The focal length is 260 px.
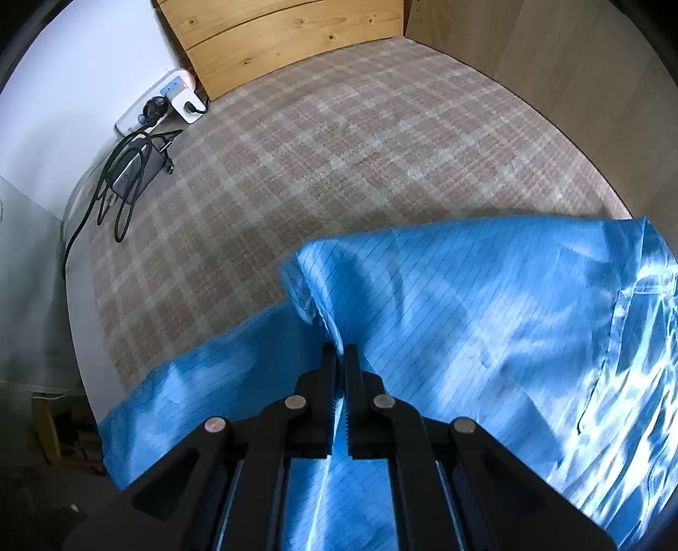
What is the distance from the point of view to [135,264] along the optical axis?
7.99 inches

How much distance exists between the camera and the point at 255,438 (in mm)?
62

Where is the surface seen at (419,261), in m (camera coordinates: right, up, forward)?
(0.042, 0.011, 0.135)

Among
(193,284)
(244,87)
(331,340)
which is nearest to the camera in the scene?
(331,340)

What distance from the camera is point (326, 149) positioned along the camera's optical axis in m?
0.218

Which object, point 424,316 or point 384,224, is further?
point 384,224

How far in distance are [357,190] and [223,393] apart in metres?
0.178

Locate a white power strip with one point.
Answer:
(130, 121)

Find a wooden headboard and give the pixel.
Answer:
[288, 38]

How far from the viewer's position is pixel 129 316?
0.619 ft

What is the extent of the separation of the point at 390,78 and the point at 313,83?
9.8cm

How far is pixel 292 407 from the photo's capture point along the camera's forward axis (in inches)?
3.03

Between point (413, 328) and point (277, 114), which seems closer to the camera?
point (413, 328)

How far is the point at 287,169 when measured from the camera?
21.4 cm

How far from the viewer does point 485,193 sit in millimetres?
196

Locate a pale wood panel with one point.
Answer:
(571, 85)

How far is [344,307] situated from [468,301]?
0.225ft

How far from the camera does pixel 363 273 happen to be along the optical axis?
13.1 centimetres

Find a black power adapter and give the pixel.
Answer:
[131,169]

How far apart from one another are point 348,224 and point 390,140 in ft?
0.331

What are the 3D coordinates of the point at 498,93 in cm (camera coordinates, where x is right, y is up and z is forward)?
(22.2, 26.7, 24.5)
